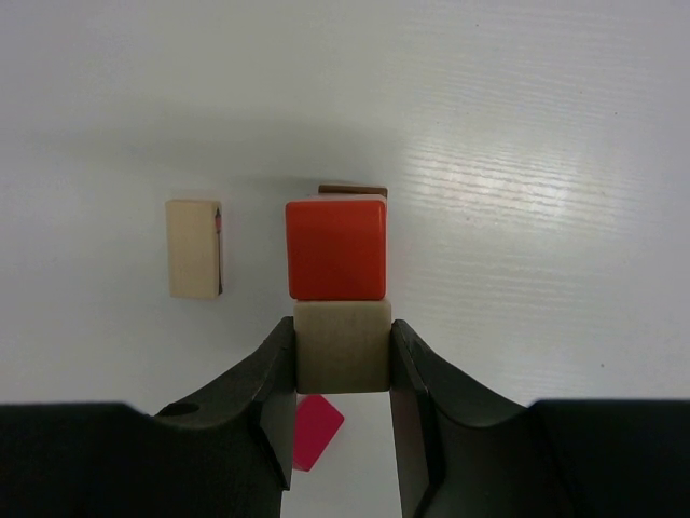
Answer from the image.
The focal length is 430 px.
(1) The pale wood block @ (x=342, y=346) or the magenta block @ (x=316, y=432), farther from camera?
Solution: The magenta block.
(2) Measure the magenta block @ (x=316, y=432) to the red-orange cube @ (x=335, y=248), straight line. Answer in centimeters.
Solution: About 18.9 centimeters.
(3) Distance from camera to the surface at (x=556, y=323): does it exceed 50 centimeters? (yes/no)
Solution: No.
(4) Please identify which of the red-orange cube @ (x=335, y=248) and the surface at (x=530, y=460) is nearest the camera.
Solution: The surface at (x=530, y=460).
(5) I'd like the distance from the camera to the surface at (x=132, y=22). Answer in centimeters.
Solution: About 24.5 centimeters.
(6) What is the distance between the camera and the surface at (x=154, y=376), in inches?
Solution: About 11.4 inches.
